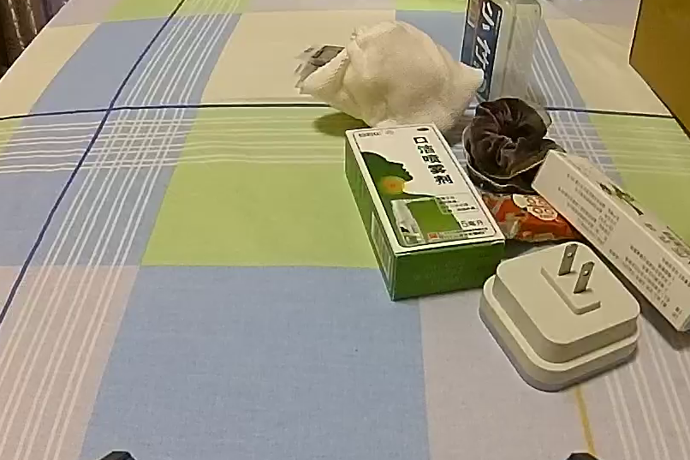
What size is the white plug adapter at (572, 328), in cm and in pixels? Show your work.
Actual span: about 6.6 cm
Edges: (521, 256), (602, 370)
Span in pixels = sqrt((602 - 521)^2 + (370 - 256)^2) = 140 px
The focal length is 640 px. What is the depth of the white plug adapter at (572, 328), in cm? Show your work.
Distance from the camera = focal length * actual span / span in pixels = 640 * 6.6 / 140 = 30.2 cm
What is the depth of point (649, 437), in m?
0.263
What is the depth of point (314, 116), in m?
0.442
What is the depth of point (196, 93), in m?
0.467
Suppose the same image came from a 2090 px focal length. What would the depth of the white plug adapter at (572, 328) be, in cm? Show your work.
Distance from the camera = focal length * actual span / span in pixels = 2090 * 6.6 / 140 = 98.5 cm
